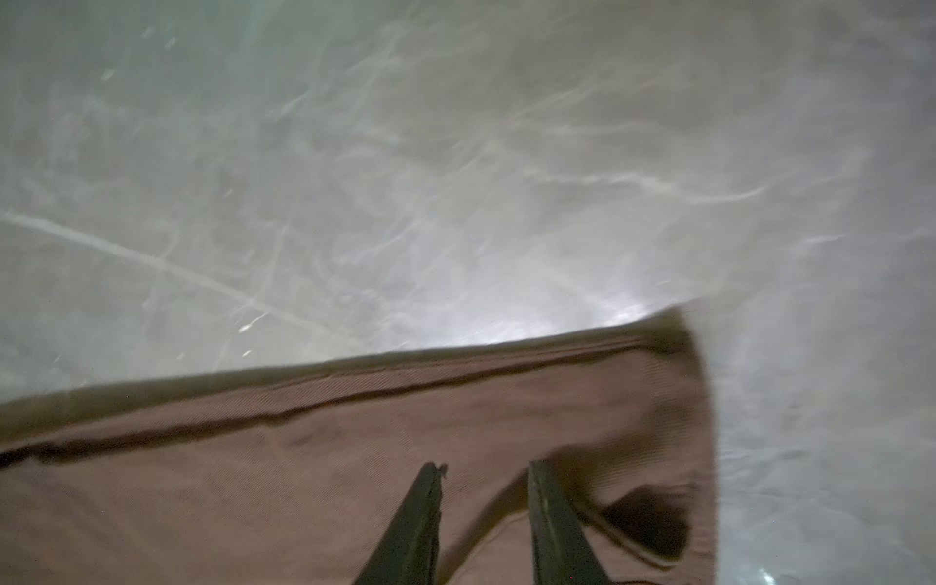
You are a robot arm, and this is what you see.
Q1. What's the camera's distance to the pants at (303, 457)? Give it in meters.
A1. It's roughly 0.208 m from the lens.

Q2. Estimate how far the pants at (303, 457) sits to the left or right of the gripper tips. Give it in meters.
A2. That's 0.107 m to the left.

